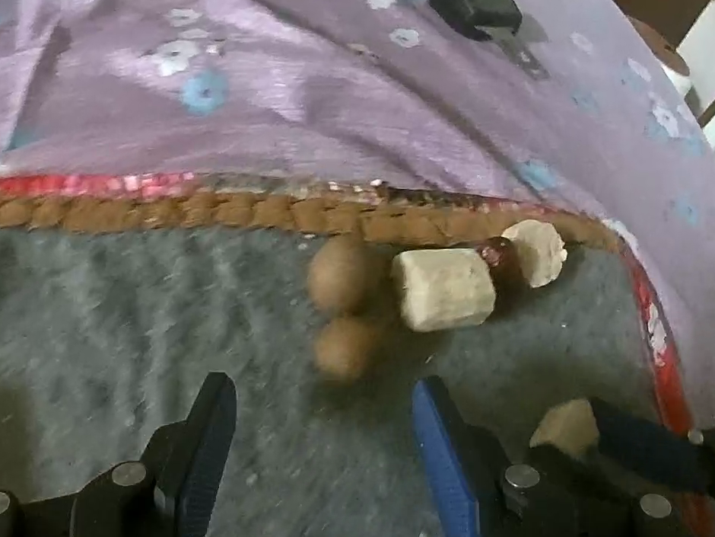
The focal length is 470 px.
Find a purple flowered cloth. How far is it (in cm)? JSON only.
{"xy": [296, 51], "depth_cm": 20.1}
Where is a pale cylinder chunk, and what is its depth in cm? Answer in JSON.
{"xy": [448, 289], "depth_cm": 14.2}
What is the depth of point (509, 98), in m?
0.240
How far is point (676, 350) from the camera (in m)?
0.175
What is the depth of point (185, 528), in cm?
7.1
